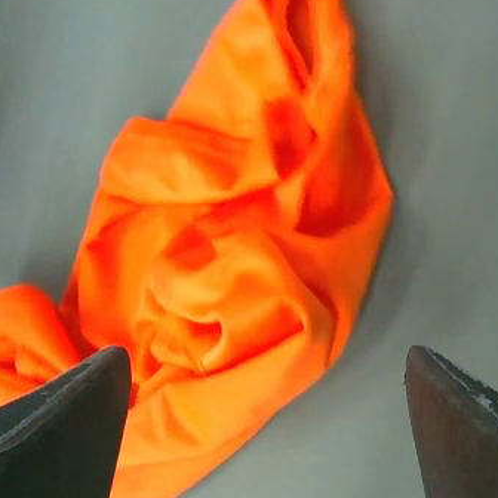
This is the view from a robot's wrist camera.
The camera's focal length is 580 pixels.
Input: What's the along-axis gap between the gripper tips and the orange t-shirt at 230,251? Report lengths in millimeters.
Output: approx. 126 mm
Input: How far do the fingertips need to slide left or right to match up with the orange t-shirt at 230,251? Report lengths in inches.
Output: 0.9 in to the left
